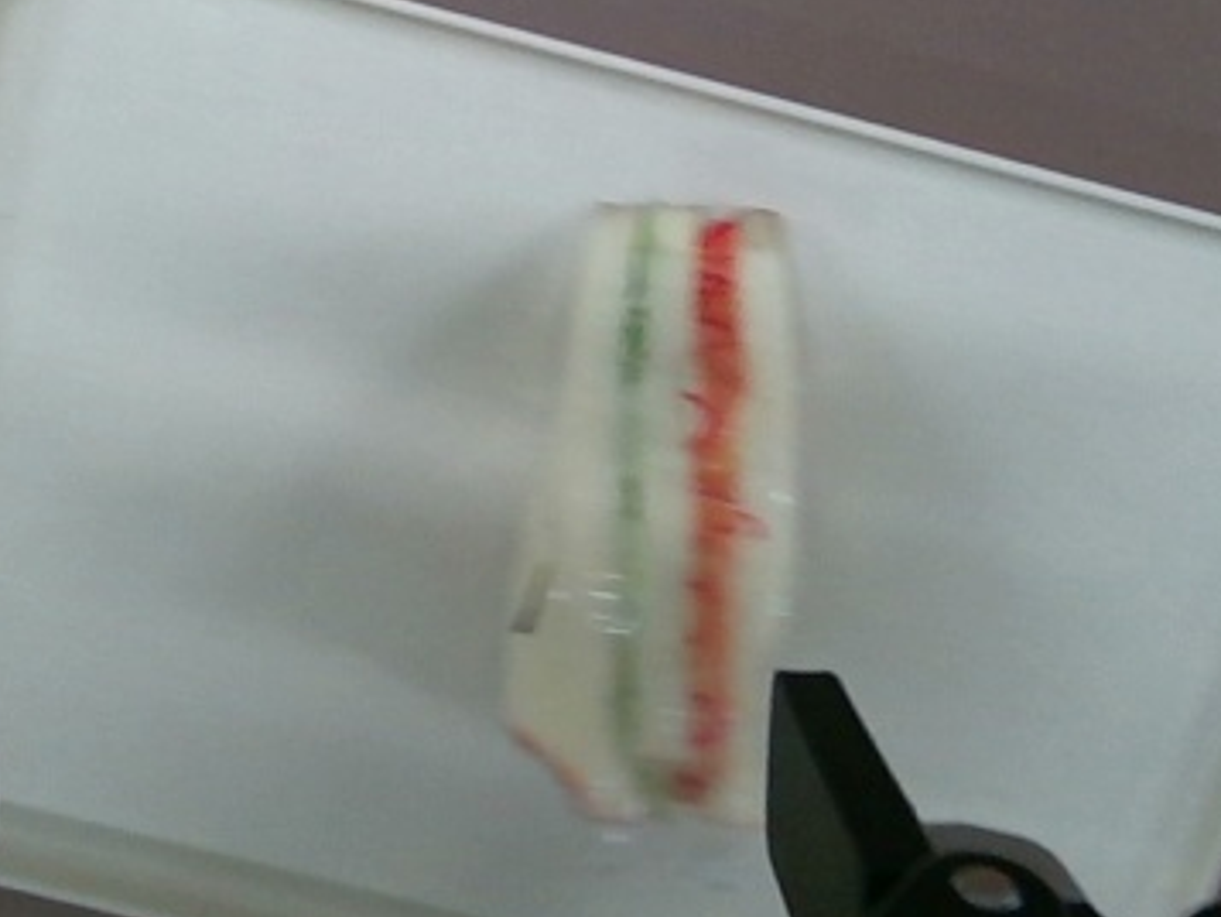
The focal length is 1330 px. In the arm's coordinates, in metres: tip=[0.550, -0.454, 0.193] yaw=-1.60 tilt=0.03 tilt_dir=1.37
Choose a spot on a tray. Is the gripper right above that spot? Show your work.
Tray: at (254, 213)
Where the gripper would land: (460, 349)
Error right in the image ≈ -0.053 m
Error up in the image ≈ 0.036 m
Image right, in the arm's axes = (cos(yaw), sin(yaw)) = (cos(-1.60), sin(-1.60)) = (-0.029, -1.000)
Image up, in the arm's axes = (-sin(yaw), cos(yaw)) = (1.000, -0.029)
Move = error right × image right + error up × image up = -0.053 × (-0.029, -1.000) + 0.036 × (1.000, -0.029) = (0.038, 0.052) m
New position = tip + move = (0.550, -0.454) + (0.038, 0.052) = (0.588, -0.402) m
Length of the move = √(0.038² + 0.052²) = 0.064 m
Lined up (within 0.02 m)? 0.064 ≥ 0.02, so no
